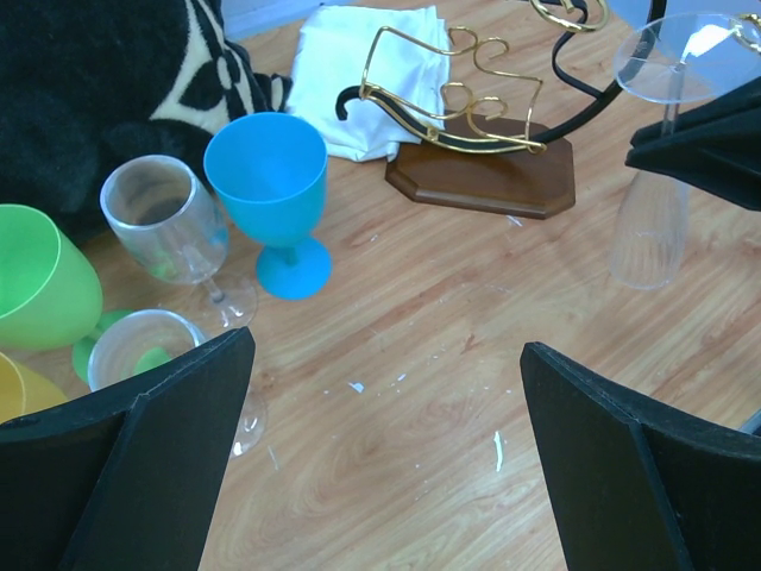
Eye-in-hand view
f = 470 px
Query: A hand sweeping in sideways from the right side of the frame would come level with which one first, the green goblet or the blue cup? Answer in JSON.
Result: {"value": "the blue cup"}
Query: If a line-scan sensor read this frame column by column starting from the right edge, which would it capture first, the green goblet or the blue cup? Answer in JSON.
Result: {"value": "the blue cup"}
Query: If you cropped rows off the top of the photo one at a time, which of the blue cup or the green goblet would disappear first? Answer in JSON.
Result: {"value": "the blue cup"}
